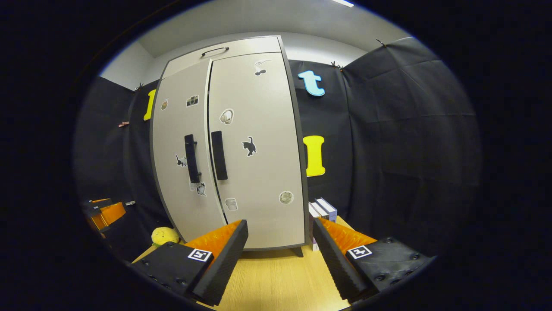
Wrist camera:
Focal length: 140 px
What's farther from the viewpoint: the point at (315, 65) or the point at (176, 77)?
point at (315, 65)
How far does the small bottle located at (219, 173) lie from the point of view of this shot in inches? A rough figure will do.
No small bottle in view
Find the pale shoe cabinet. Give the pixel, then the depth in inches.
(258, 172), 14 in
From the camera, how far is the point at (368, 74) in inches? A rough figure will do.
25
